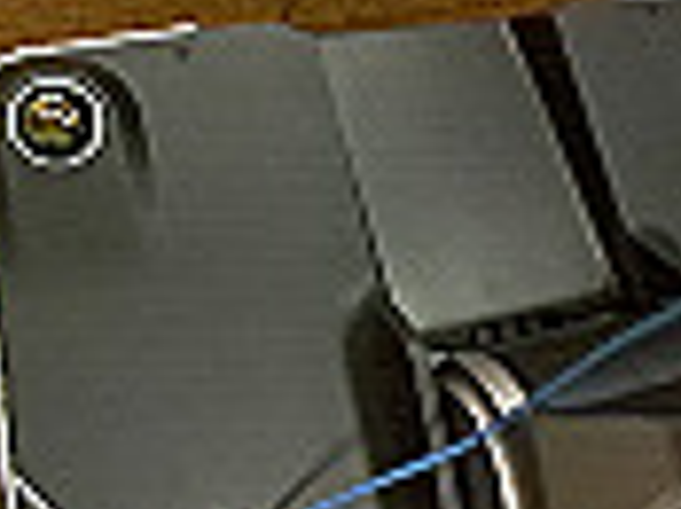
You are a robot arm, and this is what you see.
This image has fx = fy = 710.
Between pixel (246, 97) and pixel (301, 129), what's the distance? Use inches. 1.6 in
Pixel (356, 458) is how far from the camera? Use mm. 414 mm
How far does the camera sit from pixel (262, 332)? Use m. 0.426 m
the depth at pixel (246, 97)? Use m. 0.458 m
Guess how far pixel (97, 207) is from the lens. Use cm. 42.3 cm
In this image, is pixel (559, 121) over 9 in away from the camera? yep
